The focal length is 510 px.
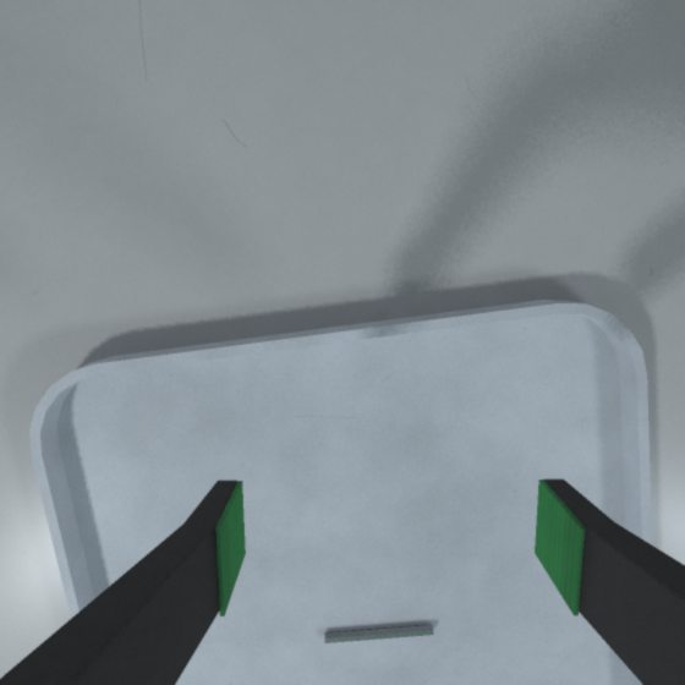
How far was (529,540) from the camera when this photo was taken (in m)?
0.206

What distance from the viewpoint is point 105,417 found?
19.3 cm

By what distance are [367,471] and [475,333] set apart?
0.067m

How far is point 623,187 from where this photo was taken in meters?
0.186

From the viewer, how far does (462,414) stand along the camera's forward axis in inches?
7.72

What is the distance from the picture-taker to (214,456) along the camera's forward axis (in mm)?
197

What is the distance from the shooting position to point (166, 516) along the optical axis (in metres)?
0.201

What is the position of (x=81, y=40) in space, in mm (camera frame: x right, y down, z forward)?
(-89, -103, 174)

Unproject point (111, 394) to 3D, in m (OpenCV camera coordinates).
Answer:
(-0.086, 0.019, 0.192)

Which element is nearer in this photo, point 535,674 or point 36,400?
point 36,400

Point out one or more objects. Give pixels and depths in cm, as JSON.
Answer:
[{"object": "tray", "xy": [362, 487], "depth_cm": 20.0}]

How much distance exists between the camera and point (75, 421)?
19.3cm

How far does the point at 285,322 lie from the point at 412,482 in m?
0.080

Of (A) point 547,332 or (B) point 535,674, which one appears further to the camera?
(B) point 535,674

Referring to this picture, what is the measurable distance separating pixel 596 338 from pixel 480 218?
0.206ft

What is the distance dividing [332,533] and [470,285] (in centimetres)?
11.1

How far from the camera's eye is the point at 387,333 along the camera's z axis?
0.179m
